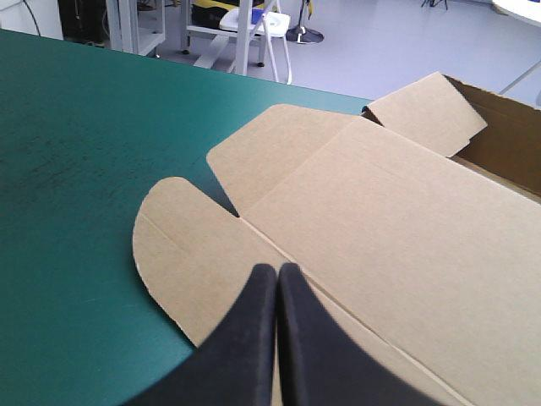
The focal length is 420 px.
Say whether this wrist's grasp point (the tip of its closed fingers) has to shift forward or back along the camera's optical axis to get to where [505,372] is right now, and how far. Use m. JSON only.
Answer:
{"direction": "forward", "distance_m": 0.145}

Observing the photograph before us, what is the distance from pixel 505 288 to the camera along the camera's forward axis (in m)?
0.307

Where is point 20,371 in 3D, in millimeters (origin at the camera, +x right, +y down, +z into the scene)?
(-170, 129, 288)

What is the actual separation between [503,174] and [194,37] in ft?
8.192

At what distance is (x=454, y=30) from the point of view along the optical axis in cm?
361.5

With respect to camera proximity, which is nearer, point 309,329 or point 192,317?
point 309,329

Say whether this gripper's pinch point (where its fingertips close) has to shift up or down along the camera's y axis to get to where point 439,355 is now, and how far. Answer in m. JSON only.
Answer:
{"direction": "down", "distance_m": 0.082}

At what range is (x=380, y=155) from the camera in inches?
16.40

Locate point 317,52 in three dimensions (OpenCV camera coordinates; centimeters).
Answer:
(31.8, -86.7, 278.6)

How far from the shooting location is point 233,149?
44.9 cm

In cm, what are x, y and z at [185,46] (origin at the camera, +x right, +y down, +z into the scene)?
(-50.2, -81.4, 250.5)

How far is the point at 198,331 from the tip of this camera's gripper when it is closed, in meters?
0.221

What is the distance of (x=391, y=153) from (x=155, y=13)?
102.75 inches

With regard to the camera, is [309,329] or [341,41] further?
[341,41]

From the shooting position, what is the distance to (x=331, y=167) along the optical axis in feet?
1.349

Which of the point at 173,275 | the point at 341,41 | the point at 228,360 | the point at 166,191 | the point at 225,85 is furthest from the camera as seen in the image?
the point at 341,41

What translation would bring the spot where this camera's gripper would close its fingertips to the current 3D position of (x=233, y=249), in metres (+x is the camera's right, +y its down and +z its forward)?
(-0.032, 0.024, 0.231)

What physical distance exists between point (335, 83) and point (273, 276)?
2424 millimetres

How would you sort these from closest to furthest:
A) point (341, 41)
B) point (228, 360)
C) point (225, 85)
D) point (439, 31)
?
point (228, 360) → point (225, 85) → point (341, 41) → point (439, 31)

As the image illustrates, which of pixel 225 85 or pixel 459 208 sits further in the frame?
pixel 225 85

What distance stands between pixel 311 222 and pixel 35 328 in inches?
9.02

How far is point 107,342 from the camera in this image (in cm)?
31.3

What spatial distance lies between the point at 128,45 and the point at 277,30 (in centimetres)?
85.7

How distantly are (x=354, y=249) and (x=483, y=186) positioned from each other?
0.135m

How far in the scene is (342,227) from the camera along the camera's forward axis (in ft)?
1.176

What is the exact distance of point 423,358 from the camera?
0.278 meters

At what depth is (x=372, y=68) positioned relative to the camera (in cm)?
267.3
